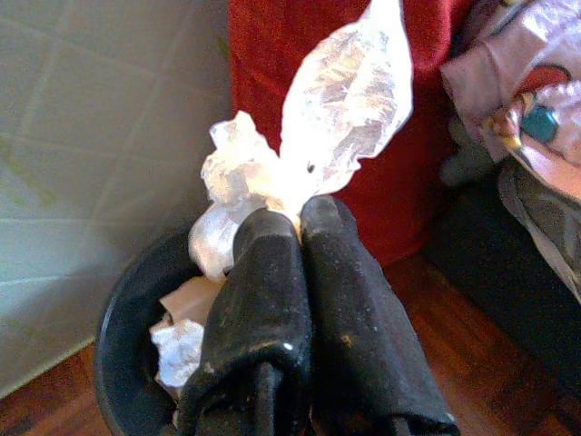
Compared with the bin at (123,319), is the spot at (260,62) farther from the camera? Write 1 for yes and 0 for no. 0
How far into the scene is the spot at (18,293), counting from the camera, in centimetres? 47.5 cm.
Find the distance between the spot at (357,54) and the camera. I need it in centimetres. 10.9 cm.
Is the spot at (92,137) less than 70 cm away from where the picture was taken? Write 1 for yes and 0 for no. 1
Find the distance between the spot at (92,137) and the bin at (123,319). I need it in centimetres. 20.3 cm.
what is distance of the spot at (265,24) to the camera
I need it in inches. 13.0 in.
